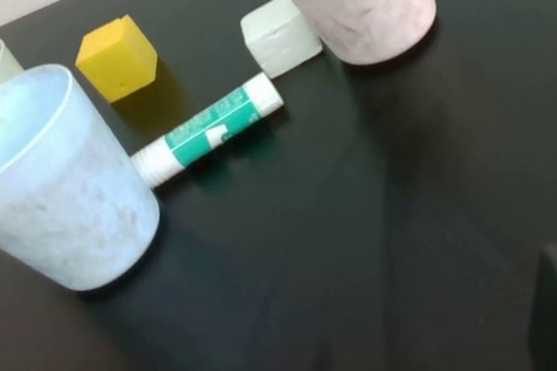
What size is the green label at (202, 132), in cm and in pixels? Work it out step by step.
True span ~ 4.5 cm
Edges: (172, 152), (251, 102)
Apparent span = sqrt((251 - 172)**2 + (152 - 102)**2) = 93 px
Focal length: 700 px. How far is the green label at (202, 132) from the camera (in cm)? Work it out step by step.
Depth = focal length * true span / apparent span = 700 * 4.5 / 93 = 33.9 cm
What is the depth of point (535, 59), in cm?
28.7
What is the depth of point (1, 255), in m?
0.37
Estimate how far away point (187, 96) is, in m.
0.41
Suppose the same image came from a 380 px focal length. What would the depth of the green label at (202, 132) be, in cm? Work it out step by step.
Depth = focal length * true span / apparent span = 380 * 4.5 / 93 = 18.4 cm
